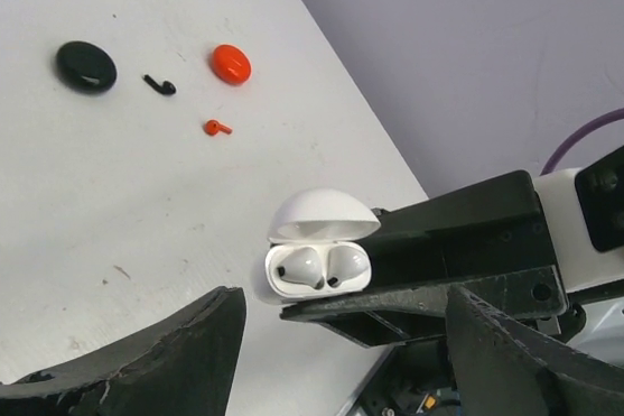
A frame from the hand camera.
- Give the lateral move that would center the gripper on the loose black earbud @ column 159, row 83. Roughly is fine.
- left: 20 centimetres
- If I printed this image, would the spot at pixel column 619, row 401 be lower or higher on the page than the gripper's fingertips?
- lower
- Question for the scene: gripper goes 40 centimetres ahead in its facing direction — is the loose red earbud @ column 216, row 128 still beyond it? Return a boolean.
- false
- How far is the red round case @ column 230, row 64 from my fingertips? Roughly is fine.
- about 45 centimetres
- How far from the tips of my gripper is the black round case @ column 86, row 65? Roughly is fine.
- about 38 centimetres
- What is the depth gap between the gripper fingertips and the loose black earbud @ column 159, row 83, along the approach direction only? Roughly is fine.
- about 34 centimetres
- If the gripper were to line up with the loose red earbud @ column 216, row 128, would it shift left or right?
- left
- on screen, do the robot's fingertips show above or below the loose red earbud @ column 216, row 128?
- below
